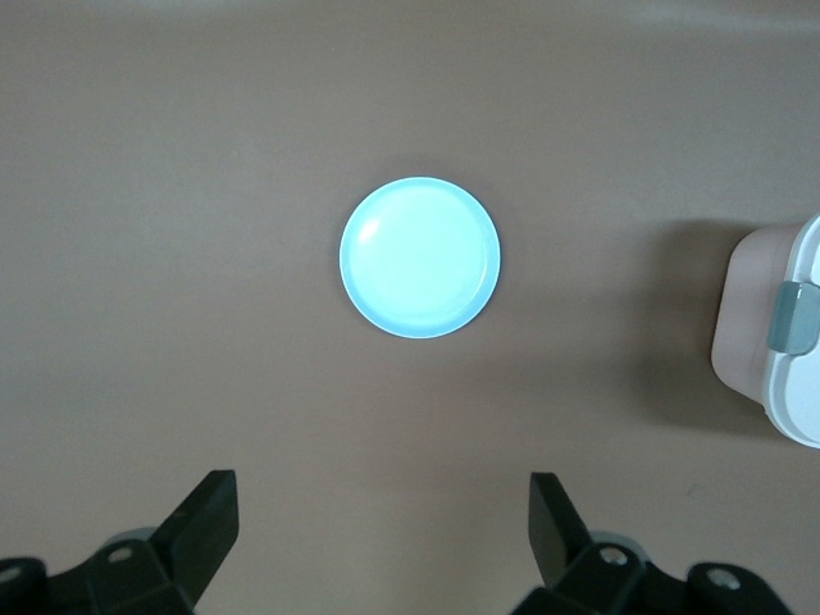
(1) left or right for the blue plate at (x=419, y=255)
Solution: right
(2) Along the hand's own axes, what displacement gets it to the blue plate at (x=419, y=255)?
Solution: 1.6 centimeters right; 9.2 centimeters up; 43.3 centimeters forward
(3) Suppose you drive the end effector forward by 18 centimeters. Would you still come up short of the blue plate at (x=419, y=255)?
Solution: yes
